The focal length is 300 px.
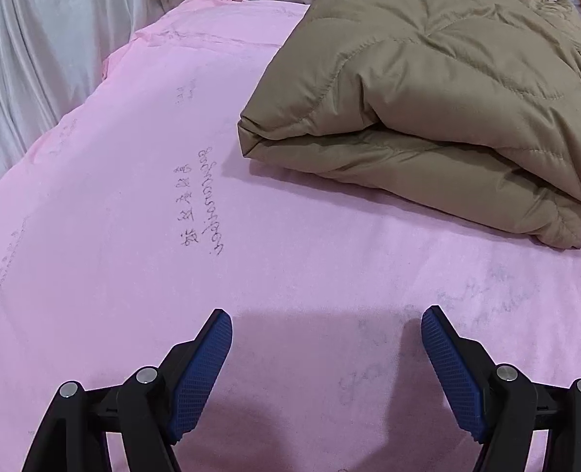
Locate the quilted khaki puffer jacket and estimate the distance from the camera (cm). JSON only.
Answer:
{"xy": [448, 103], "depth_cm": 10.4}

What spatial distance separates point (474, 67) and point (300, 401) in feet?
0.52

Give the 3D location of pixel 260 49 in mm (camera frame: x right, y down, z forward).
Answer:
(-50, -267, 375)

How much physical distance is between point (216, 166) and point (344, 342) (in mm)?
152

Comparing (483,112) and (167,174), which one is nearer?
(483,112)

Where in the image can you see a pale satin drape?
[34, 30]

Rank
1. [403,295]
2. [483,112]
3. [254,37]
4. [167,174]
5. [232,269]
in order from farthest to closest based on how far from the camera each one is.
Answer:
1. [254,37]
2. [167,174]
3. [232,269]
4. [403,295]
5. [483,112]

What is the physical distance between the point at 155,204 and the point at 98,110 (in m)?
0.33

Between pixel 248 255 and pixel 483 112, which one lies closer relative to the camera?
pixel 483 112

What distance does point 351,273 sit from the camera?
5.45 inches

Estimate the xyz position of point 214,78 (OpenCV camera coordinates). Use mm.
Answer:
(-103, -199, 342)

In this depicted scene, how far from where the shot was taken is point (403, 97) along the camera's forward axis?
0.368 ft

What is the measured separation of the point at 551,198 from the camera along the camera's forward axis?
11.0 centimetres

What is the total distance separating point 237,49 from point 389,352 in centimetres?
43.6

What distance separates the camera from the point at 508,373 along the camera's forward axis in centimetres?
6.3

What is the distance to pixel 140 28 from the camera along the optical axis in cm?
49.6

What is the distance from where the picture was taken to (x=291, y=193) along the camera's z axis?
18.0 cm

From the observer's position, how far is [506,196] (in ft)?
0.39

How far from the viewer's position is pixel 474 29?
0.11 metres
